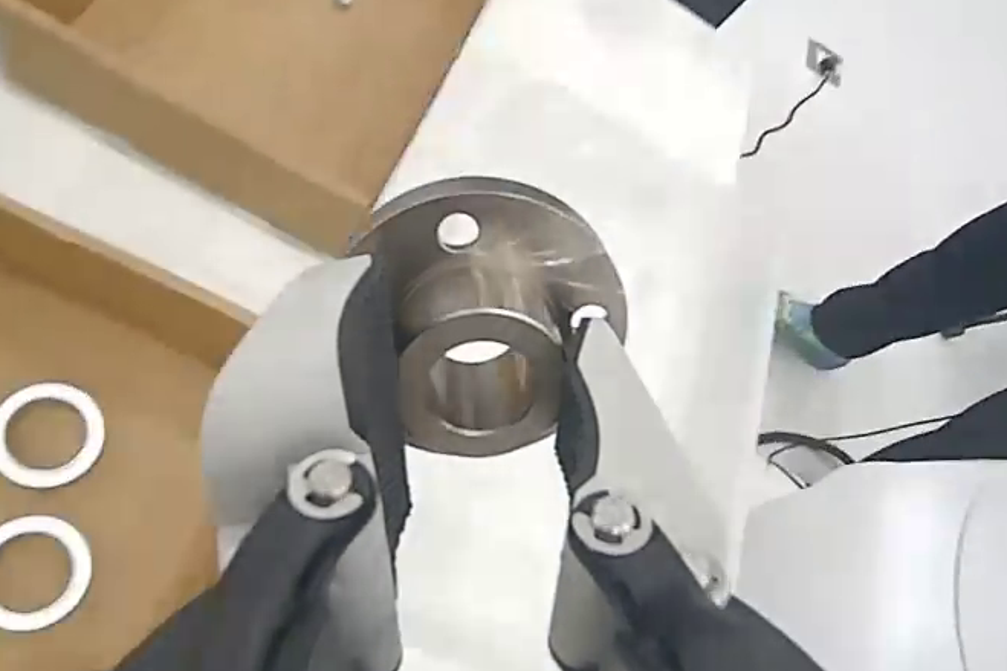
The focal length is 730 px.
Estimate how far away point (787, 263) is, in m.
1.663
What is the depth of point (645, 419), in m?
0.104
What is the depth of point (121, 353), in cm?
37.5
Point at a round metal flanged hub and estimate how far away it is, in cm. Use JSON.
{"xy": [491, 271], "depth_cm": 11.6}
